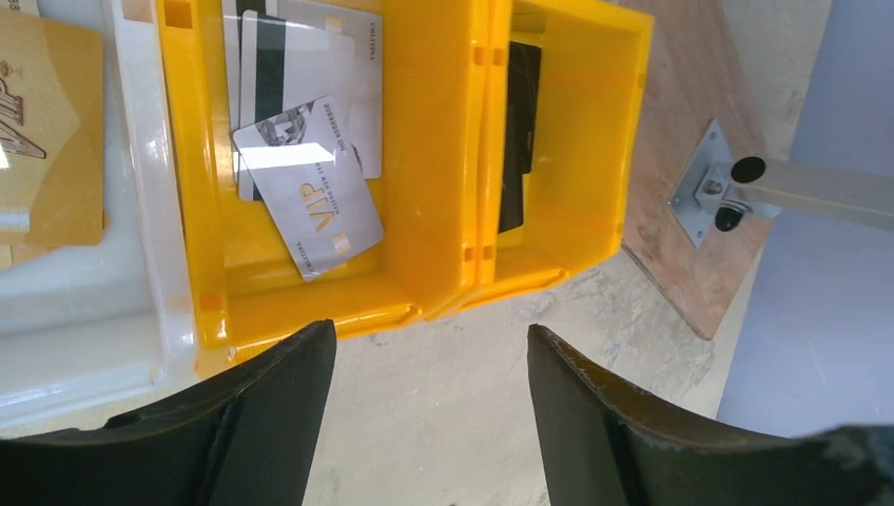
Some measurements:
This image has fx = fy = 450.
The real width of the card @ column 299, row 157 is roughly 52 millimetres.
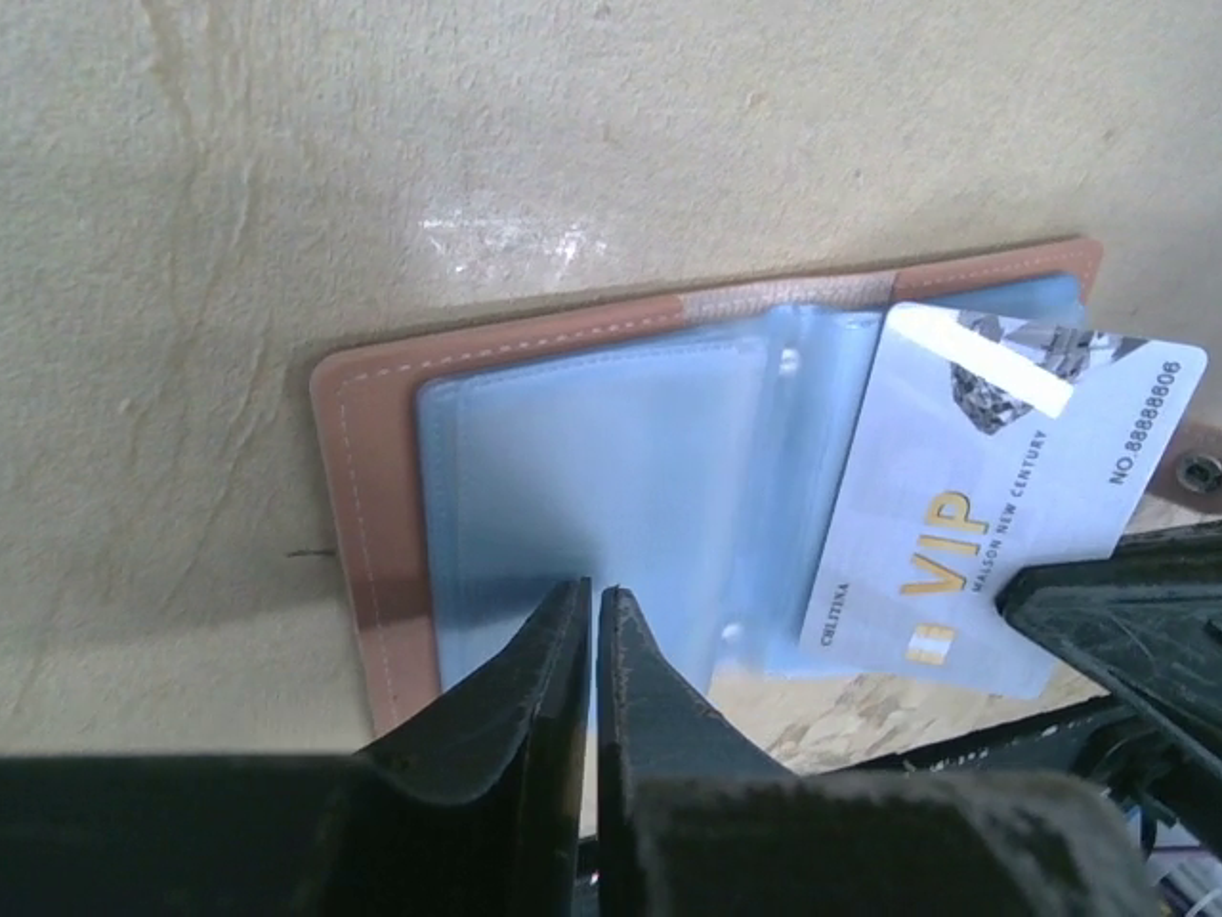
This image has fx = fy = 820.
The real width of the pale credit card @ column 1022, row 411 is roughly 54 millimetres.
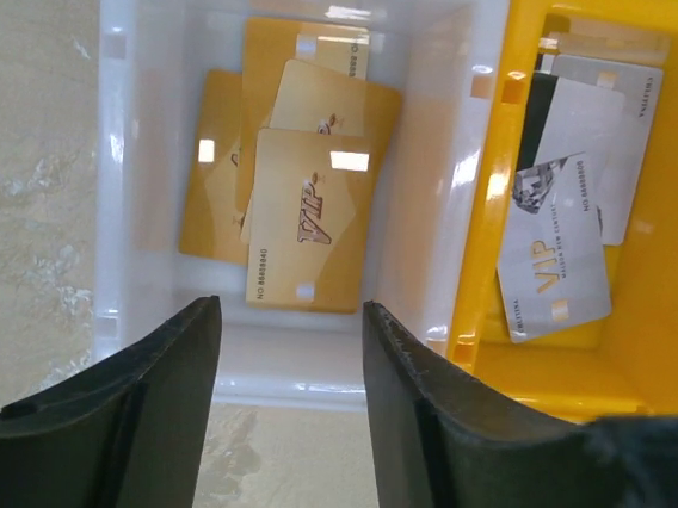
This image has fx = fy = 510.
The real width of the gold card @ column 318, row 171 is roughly 53 millimetres.
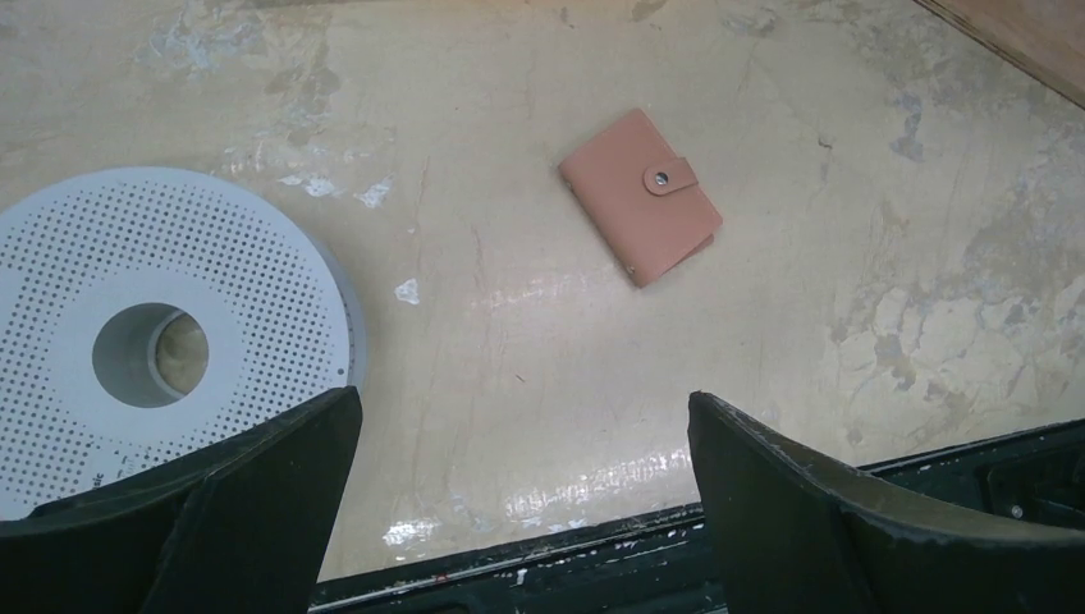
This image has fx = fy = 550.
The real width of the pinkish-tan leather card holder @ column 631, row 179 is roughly 79 millimetres.
